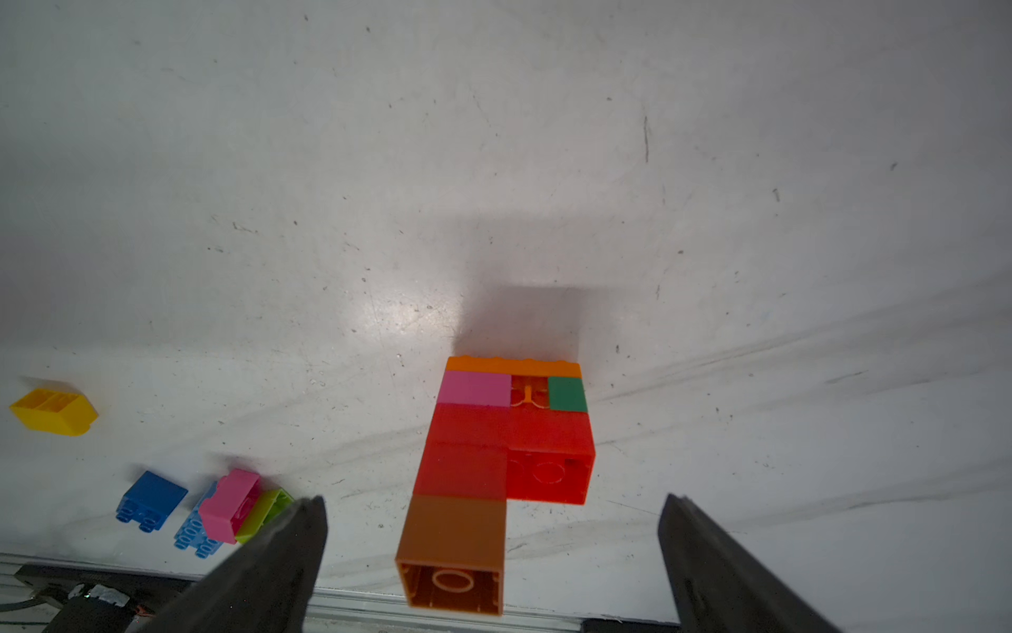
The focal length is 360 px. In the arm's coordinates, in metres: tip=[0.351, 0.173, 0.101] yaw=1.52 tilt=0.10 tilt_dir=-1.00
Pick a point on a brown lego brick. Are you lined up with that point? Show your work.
Brown lego brick: at (451, 552)
Spot straight below the gripper: (511, 332)
Gap right in the picture ≈ -0.014 m
Gap up in the picture ≈ -0.023 m
Picture right, in the arm's axes = (cos(yaw), sin(yaw)) = (cos(1.52), sin(1.52)) = (0.051, 0.999)
Picture up, in the arm's axes = (-sin(yaw), cos(yaw)) = (-0.999, 0.051)
Move = gap right × picture right + gap up × picture up = -0.014 × (0.051, 0.999) + (-0.023) × (-0.999, 0.051) = (0.022, -0.015) m
Target = tip + move = (0.351, 0.173) + (0.022, -0.015) = (0.373, 0.158) m
Distance to move = √(0.022² + (-0.015)²) = 0.027 m
Lined up (within 0.02 m)? 0.027 ≥ 0.02, so no
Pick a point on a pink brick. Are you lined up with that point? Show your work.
Pink brick: at (469, 387)
Spot straight below the gripper: (511, 332)
Gap right in the picture ≈ -0.017 m
Gap up in the picture ≈ -0.014 m
Picture right, in the arm's axes = (cos(yaw), sin(yaw)) = (cos(1.52), sin(1.52)) = (0.051, 0.999)
Picture up, in the arm's axes = (-sin(yaw), cos(yaw)) = (-0.999, 0.051)
Move = gap right × picture right + gap up × picture up = -0.017 × (0.051, 0.999) + (-0.014) × (-0.999, 0.051) = (0.013, -0.018) m
Target = tip + move = (0.351, 0.173) + (0.013, -0.018) = (0.364, 0.155) m
Distance to move = √(0.013² + (-0.018)²) = 0.022 m
Lined up (within 0.02 m)? 0.022 ≥ 0.02, so no
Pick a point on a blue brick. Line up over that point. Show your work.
Blue brick: at (153, 497)
Spot straight below the gripper: (511, 332)
Gap right in the picture ≈ -0.255 m
Gap up in the picture ≈ -0.144 m
Picture right, in the arm's axes = (cos(yaw), sin(yaw)) = (cos(1.52), sin(1.52)) = (0.051, 0.999)
Picture up, in the arm's axes = (-sin(yaw), cos(yaw)) = (-0.999, 0.051)
Move = gap right × picture right + gap up × picture up = -0.255 × (0.051, 0.999) + (-0.144) × (-0.999, 0.051) = (0.131, -0.262) m
Target = tip + move = (0.351, 0.173) + (0.131, -0.262) = (0.482, -0.089) m
Distance to move = √(0.131² + (-0.262)²) = 0.293 m
Lined up already (within 0.02 m)? 0.293 ≥ 0.02, so no
